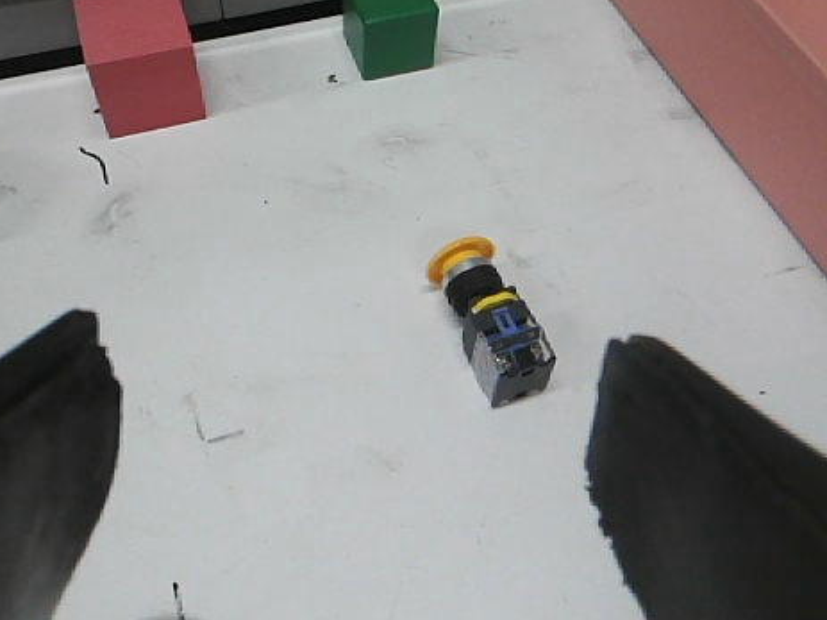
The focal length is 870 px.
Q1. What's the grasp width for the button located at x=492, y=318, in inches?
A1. approx. 1.3 in

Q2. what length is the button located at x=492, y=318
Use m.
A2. approx. 0.080 m

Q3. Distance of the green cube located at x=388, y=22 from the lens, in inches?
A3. approx. 20.6 in

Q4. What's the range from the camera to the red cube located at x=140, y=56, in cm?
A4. approx. 48.0 cm

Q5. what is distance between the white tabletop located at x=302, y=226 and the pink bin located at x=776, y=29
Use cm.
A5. approx. 26.5 cm

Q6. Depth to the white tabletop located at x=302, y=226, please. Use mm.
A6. approx. 481 mm

